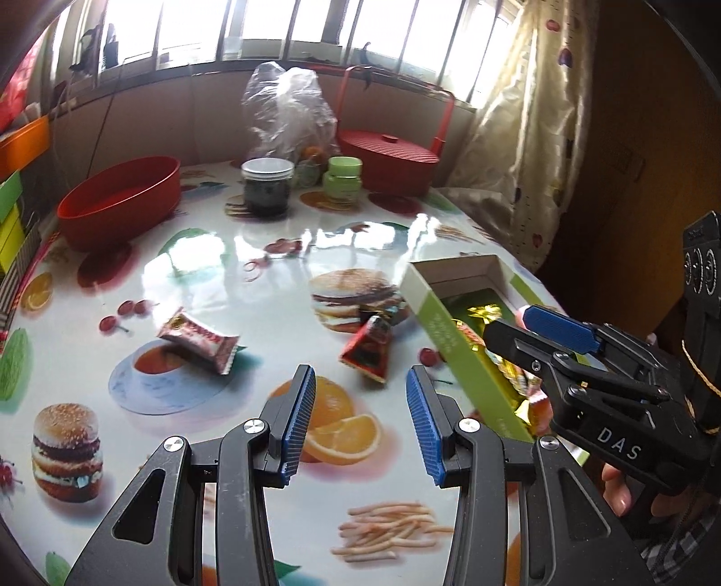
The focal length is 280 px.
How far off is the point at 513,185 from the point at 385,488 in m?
0.763

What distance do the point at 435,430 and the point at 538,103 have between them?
850 mm

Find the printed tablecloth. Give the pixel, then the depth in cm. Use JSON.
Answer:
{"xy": [253, 271], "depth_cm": 26.3}

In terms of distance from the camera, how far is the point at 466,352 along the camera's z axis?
0.206 m

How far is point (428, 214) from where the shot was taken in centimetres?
44.1

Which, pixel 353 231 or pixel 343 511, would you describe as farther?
pixel 353 231

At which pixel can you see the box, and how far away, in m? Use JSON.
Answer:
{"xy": [433, 311], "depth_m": 0.237}

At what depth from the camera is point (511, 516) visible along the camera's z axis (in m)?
0.139

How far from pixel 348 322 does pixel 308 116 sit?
13.78 inches

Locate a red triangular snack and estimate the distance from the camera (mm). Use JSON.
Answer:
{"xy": [370, 354], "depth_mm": 209}

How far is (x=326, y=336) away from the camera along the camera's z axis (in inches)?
8.95

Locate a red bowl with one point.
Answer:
(122, 199)

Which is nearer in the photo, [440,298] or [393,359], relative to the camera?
[393,359]

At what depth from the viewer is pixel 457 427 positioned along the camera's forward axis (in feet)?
0.249

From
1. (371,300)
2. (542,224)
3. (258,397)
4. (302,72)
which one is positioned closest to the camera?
(258,397)

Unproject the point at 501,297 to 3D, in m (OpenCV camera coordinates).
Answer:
(0.180, -0.007, 0.314)

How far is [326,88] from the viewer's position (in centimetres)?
45.7

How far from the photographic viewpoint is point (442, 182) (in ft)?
2.510

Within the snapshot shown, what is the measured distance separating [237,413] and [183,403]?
42 millimetres

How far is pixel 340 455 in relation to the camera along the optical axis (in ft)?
0.533

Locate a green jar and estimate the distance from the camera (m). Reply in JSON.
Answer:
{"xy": [344, 178], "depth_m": 0.379}

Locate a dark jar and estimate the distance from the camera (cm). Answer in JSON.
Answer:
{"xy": [267, 187], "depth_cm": 32.6}

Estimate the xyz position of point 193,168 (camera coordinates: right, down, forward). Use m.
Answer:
(-0.325, -0.267, 0.431)
